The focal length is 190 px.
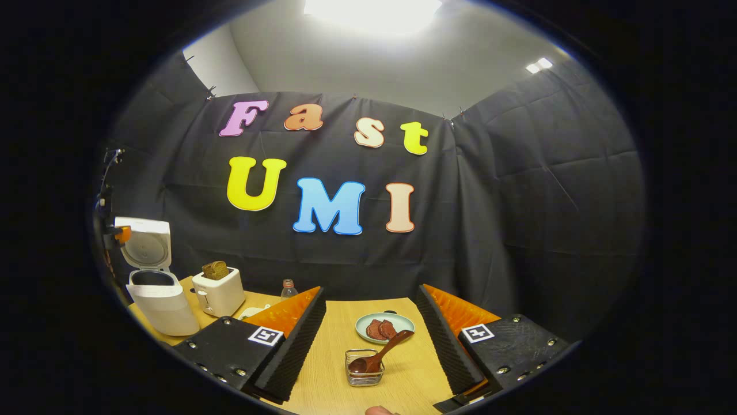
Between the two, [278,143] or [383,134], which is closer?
[278,143]

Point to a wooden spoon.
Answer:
(383, 353)

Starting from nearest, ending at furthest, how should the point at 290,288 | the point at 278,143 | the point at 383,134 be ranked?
the point at 290,288 → the point at 278,143 → the point at 383,134

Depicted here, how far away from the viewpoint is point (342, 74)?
5.830 feet

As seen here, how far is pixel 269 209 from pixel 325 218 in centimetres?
29.9

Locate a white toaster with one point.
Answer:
[219,293]

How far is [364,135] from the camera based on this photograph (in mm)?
1030

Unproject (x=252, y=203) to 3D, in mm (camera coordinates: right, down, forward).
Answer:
(-601, -42, 816)

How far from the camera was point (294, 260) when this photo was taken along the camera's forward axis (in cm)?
85.1

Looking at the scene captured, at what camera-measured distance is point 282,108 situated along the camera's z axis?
0.88 m

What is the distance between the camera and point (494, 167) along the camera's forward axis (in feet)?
2.73

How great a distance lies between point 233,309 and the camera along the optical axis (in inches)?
17.36

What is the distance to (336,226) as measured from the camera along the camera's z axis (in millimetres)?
922

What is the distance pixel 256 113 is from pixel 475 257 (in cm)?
155.1

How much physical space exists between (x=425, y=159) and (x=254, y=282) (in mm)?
1300

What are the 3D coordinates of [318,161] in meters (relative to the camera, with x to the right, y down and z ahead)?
(-0.276, -0.300, 0.939)

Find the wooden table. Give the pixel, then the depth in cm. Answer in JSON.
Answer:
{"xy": [339, 345], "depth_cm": 41.7}

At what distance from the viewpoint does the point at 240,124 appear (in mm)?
789

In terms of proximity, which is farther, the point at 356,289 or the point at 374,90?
the point at 374,90

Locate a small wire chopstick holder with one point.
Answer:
(365, 369)

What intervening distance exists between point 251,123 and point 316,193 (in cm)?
66.6

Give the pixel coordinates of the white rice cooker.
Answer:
(155,300)
